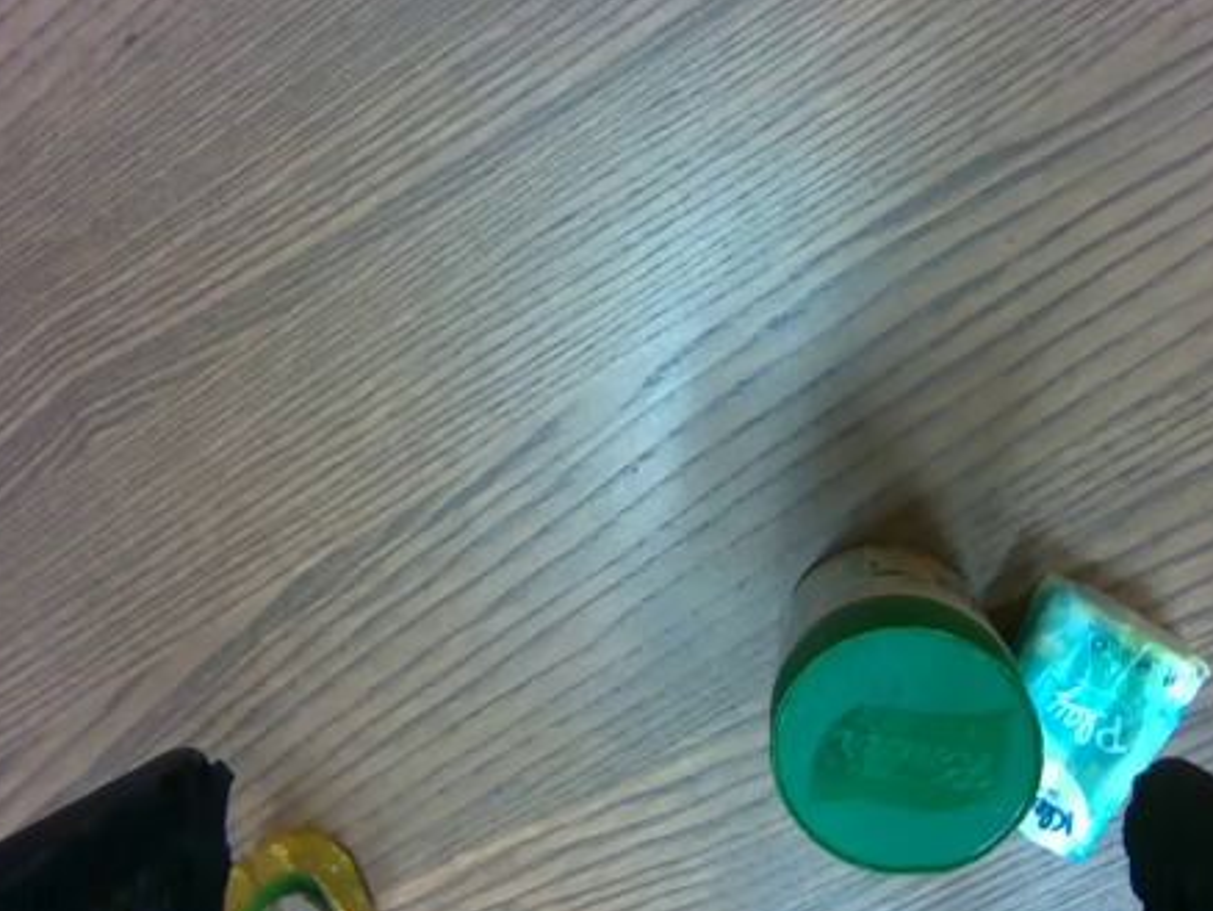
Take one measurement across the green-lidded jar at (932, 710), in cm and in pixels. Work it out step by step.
True size ~ 6.1 cm
Edge pixels: (774, 710), (1031, 710)
Size in pixels = 1031 - 774 = 257 px
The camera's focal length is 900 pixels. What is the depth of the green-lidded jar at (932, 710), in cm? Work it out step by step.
Depth = focal length * true size / size in pixels = 900 * 6.1 / 257 = 21.4 cm
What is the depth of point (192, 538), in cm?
32.3
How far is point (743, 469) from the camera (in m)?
0.29
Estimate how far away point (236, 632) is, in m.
0.33
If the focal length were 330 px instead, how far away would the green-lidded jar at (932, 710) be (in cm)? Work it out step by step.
Depth = focal length * true size / size in pixels = 330 * 6.1 / 257 = 7.8 cm
